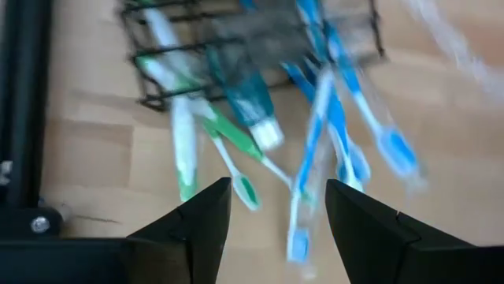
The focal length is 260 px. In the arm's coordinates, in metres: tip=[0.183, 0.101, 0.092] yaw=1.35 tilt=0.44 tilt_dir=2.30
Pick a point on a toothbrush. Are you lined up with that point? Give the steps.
Toothbrush: at (242, 184)
Going straight down, the gripper lands at: (234, 168)
Error right in the image ≈ 0.004 m
Error up in the image ≈ -0.012 m
Image right, in the arm's axes = (cos(yaw), sin(yaw)) = (cos(1.35), sin(1.35)) = (0.219, 0.976)
Image up, in the arm's axes = (-sin(yaw), cos(yaw)) = (-0.976, 0.219)
Move = error right * image right + error up * image up = 0.004 * (0.219, 0.976) + (-0.012) * (-0.976, 0.219) = (0.013, 0.001) m
Goal = tip + move = (0.183, 0.101) + (0.013, 0.001) = (0.196, 0.102) m
Length of the move = sqrt(0.013^2 + 0.001^2) = 0.013 m
Lined up (within 0.02 m)? 0.013 < 0.02, so yes
